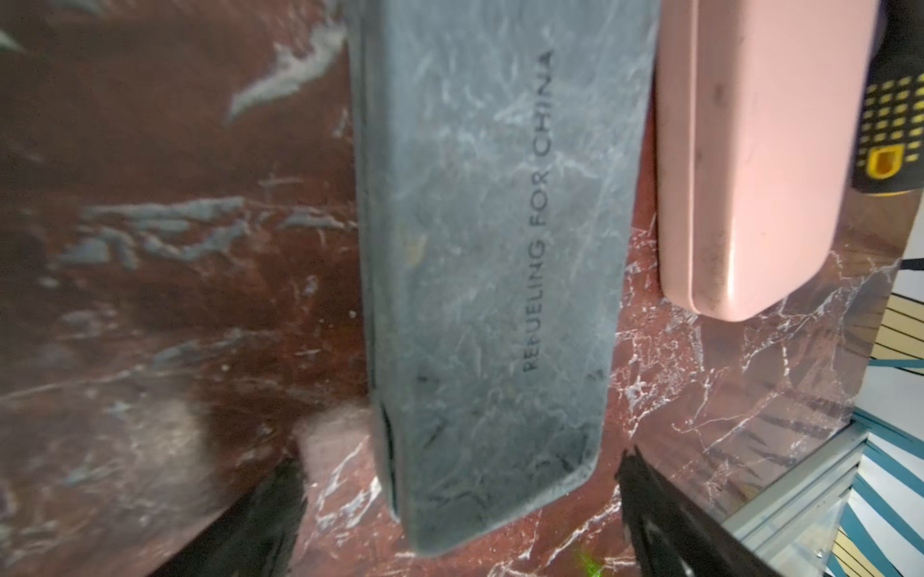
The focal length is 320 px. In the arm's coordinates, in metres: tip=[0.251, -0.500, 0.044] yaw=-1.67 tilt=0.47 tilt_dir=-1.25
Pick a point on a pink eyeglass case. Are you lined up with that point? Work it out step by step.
Pink eyeglass case: pixel (750, 174)
Going straight down, the gripper lands at: (461, 469)
Offset right in the image ≈ 0.098 m
Offset up in the image ≈ 0.078 m
Image right, in the arm's axes = (cos(yaw), sin(yaw)) = (cos(-1.67), sin(-1.67)) = (-0.099, -0.995)
Image up, in the arm's axes = (-sin(yaw), cos(yaw)) = (0.995, -0.099)
Move = offset right * image right + offset up * image up = 0.098 * (-0.099, -0.995) + 0.078 * (0.995, -0.099) = (0.068, -0.105) m
Goal = tip + move = (0.251, -0.500) + (0.068, -0.105) = (0.319, -0.605) m
Distance to move = sqrt(0.068^2 + (-0.105)^2) = 0.125 m
Lined up (within 0.02 m)? 0.125 >= 0.02, so no
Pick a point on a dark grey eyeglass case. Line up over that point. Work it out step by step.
Dark grey eyeglass case: pixel (490, 249)
Going straight down, the gripper lands at: (461, 469)
Offset right in the image ≈ 0.003 m
Offset up in the image ≈ 0.063 m
Image right, in the arm's axes = (cos(yaw), sin(yaw)) = (cos(-1.67), sin(-1.67)) = (-0.099, -0.995)
Image up, in the arm's axes = (-sin(yaw), cos(yaw)) = (0.995, -0.099)
Move = offset right * image right + offset up * image up = 0.003 * (-0.099, -0.995) + 0.063 * (0.995, -0.099) = (0.062, -0.009) m
Goal = tip + move = (0.251, -0.500) + (0.062, -0.009) = (0.313, -0.509) m
Distance to move = sqrt(0.062^2 + (-0.009)^2) = 0.063 m
Lined up before moving (within 0.02 m)? 0.063 >= 0.02, so no
